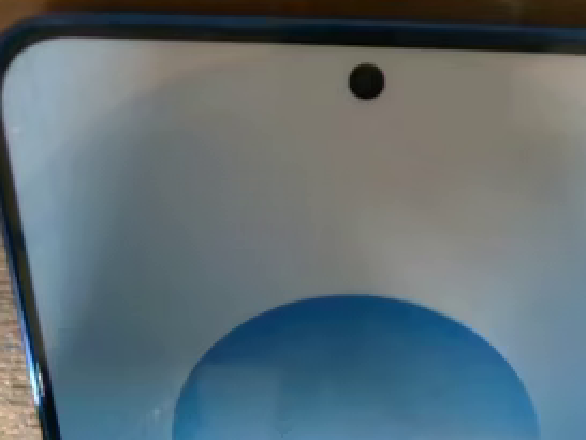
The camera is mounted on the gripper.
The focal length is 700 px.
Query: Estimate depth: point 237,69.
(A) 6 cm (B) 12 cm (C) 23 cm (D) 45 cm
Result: A
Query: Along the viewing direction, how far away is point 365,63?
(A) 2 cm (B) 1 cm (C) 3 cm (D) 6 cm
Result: D
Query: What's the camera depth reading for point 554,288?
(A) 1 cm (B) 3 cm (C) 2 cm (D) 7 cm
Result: D
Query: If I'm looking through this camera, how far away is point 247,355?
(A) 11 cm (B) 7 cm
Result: B
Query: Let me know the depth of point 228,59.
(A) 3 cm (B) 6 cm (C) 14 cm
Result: B
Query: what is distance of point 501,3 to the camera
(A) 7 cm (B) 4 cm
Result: A
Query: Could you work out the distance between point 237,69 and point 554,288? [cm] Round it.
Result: 4 cm
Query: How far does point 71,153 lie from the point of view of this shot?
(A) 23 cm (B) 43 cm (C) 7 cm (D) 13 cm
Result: C
